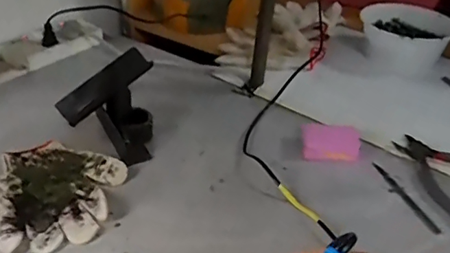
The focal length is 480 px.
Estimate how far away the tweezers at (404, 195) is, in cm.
61.4
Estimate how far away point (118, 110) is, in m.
0.609
